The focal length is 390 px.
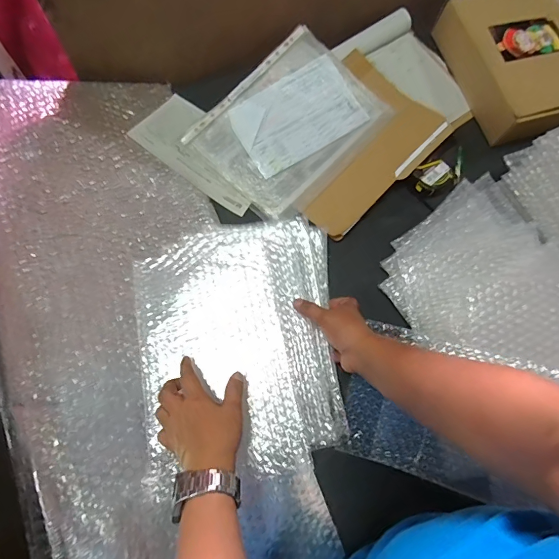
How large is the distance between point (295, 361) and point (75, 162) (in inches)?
16.44

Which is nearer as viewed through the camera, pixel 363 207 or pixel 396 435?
pixel 396 435

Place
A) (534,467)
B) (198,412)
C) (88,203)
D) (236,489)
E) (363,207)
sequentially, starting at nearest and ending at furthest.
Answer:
(534,467), (236,489), (198,412), (88,203), (363,207)

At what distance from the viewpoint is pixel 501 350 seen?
0.510 m

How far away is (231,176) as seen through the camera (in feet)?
2.081

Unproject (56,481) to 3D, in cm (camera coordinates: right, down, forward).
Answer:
(-23.5, 21.3, 41.1)

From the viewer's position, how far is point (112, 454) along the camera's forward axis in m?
0.445

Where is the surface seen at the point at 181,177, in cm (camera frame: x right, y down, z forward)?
(-15.5, -16.1, 61.7)

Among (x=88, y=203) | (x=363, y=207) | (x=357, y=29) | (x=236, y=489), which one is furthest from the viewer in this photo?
(x=357, y=29)

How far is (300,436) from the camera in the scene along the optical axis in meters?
0.475

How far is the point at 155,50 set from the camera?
2.118ft

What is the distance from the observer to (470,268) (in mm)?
539

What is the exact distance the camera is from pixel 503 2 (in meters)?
0.671

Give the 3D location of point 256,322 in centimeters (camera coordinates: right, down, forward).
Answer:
(-3.0, 5.7, 51.6)

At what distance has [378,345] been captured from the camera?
41.9 cm

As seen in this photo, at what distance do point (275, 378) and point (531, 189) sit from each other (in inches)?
17.93

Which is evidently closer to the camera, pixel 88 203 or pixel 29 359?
pixel 29 359

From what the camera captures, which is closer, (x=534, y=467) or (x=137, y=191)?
(x=534, y=467)

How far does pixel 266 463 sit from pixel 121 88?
61.1cm

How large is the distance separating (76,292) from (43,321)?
0.167ft

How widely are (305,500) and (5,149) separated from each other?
60.7 cm

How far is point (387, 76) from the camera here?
0.723 m

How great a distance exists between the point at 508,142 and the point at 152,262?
637mm
